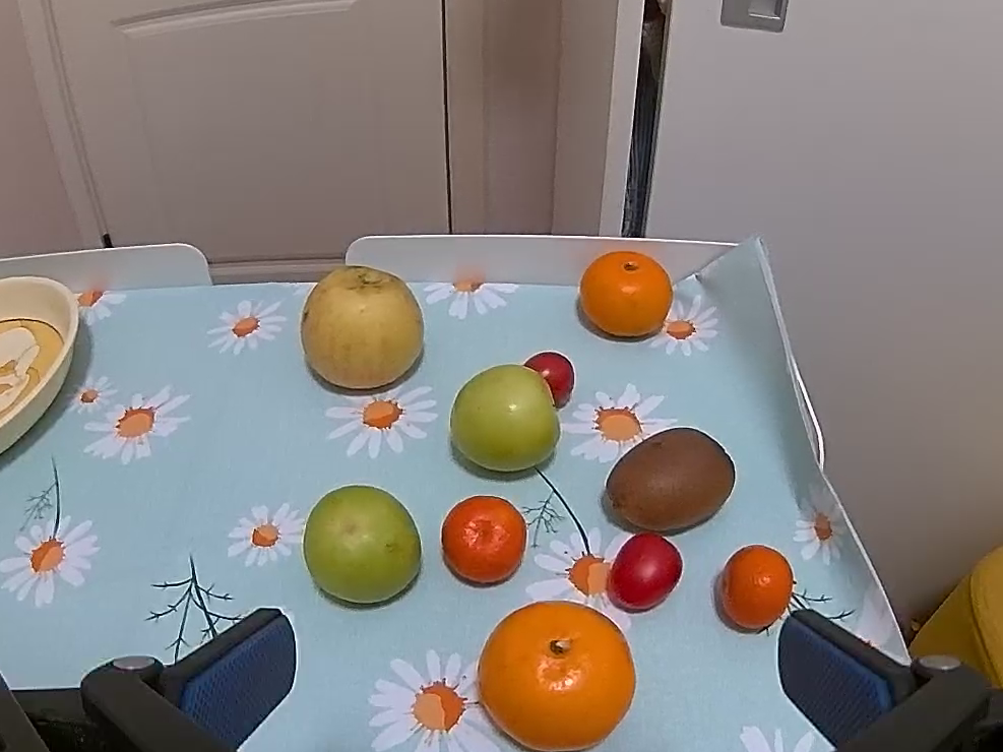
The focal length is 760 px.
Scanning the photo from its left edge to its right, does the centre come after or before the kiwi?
before
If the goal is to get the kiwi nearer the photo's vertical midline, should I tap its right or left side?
right
